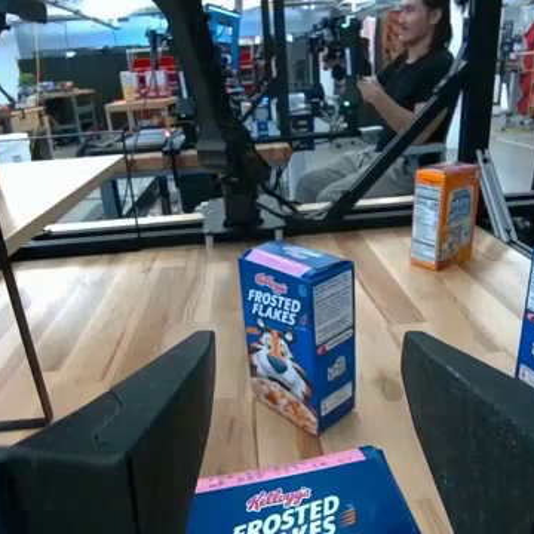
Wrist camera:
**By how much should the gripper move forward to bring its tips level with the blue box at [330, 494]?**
1.0 centimeters

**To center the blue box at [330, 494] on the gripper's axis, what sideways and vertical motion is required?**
right: 0.6 centimeters and down: 5.2 centimeters

